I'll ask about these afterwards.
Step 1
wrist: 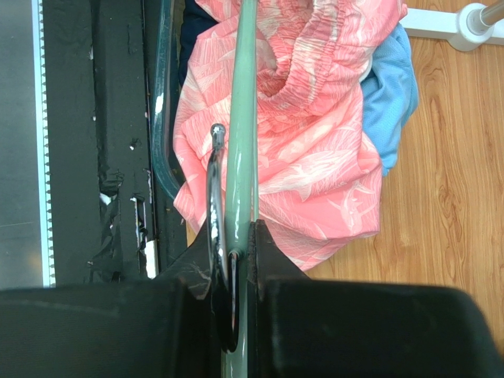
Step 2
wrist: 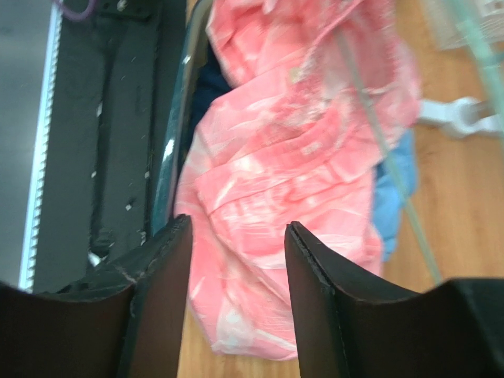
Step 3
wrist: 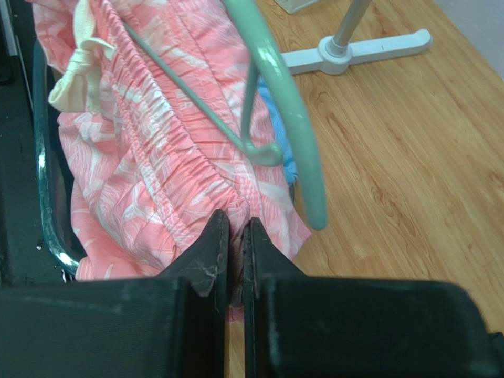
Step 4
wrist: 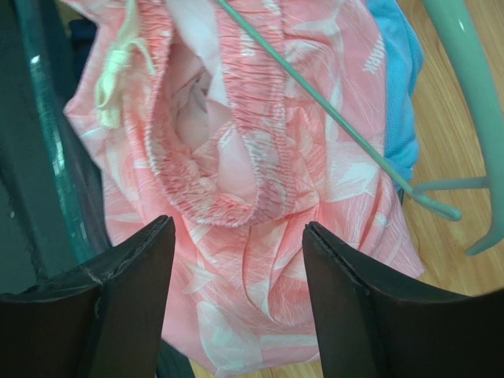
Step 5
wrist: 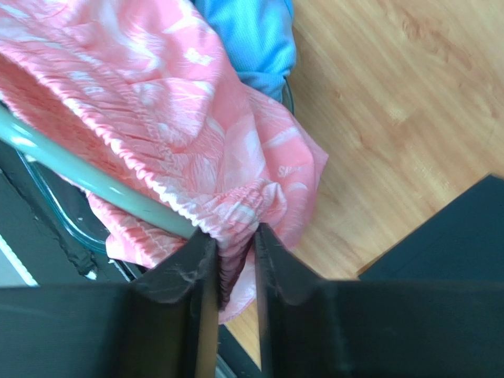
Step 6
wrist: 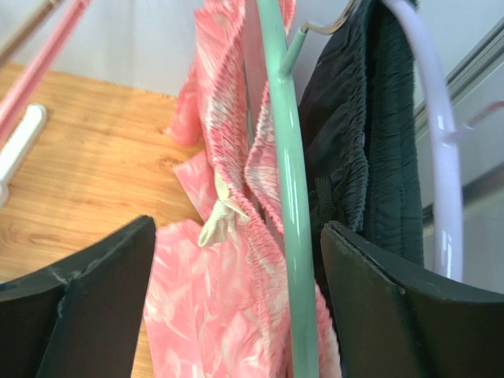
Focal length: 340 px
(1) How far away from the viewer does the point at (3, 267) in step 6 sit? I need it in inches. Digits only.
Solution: 21.3
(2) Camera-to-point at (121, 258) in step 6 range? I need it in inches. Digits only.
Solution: 4.1
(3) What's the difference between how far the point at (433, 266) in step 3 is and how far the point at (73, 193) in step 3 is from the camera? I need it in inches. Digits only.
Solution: 4.1
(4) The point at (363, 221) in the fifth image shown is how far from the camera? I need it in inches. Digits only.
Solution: 14.5
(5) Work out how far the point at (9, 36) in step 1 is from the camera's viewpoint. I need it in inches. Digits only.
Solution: 15.3
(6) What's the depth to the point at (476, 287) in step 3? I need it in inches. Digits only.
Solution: 17.1
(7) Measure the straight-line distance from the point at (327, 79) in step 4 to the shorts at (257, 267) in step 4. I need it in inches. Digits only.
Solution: 4.8
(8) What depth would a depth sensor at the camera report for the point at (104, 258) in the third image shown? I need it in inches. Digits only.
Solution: 11.2
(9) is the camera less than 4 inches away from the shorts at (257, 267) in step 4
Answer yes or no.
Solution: No
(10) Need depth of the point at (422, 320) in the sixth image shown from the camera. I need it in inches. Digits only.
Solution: 2.6
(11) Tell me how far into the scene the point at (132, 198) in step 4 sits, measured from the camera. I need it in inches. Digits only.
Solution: 9.1
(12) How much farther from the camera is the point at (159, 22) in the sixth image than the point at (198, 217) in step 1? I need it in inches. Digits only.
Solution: 8.5
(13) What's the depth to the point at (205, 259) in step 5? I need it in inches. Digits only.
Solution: 3.7
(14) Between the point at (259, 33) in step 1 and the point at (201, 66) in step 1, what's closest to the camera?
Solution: point at (259, 33) in step 1
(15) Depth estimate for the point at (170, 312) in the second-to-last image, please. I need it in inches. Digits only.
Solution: 1.8
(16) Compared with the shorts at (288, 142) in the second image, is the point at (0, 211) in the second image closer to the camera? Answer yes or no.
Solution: No
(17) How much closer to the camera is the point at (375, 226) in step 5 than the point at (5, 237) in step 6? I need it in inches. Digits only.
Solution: 7.6
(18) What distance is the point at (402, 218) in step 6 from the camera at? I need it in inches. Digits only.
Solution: 8.8
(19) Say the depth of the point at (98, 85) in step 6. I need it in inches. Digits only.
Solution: 27.4
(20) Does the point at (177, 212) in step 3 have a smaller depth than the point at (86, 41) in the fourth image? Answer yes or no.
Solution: Yes
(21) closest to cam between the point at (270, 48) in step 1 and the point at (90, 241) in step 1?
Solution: point at (270, 48) in step 1
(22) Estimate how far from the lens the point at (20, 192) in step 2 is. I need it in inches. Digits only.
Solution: 14.6
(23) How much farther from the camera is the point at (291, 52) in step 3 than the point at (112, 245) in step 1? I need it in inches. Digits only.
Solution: 6.3
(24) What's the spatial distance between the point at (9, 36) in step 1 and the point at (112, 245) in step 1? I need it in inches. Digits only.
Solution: 10.9
